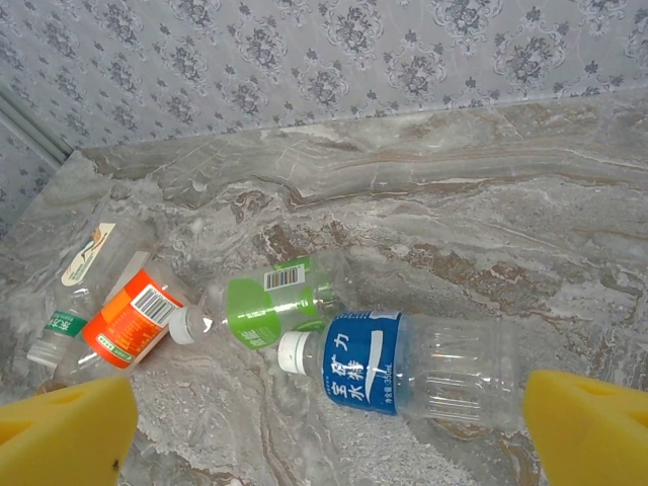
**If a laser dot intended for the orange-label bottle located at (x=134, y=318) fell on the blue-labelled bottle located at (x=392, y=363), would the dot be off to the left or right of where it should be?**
Right.

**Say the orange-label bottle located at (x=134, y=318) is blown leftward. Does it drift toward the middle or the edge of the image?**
The edge.

